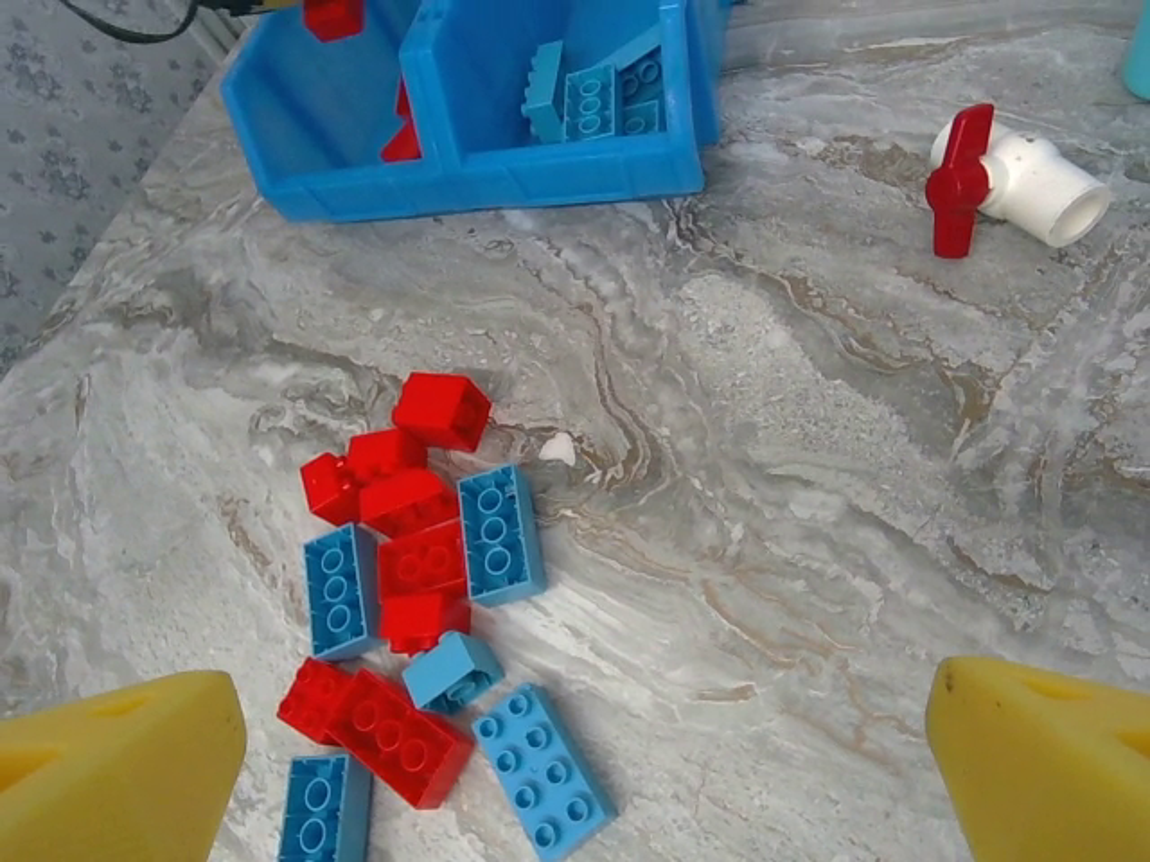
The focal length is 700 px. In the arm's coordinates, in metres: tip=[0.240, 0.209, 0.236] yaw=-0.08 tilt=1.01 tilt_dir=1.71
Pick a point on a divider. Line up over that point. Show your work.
Divider: at (417, 81)
Going straight down, the gripper lands at: (777, 788)
Offset right in the image ≈ -0.129 m
Offset up in the image ≈ 0.358 m
Image right, in the arm's axes = (cos(yaw), sin(yaw)) = (cos(-0.08), sin(-0.08)) = (0.997, -0.080)
Image up, in the arm's axes = (-sin(yaw), cos(yaw)) = (0.080, 0.997)
Move = offset right × image right + offset up × image up = -0.129 × (0.997, -0.080) + 0.358 × (0.080, 0.997) = (-0.100, 0.367) m
Target = tip + move = (0.240, 0.209) + (-0.100, 0.367) = (0.140, 0.576) m
Length of the move = √((-0.100)² + 0.367²) = 0.380 m
Lined up to begin with (within 0.02 m)? 0.380 ≥ 0.02, so no
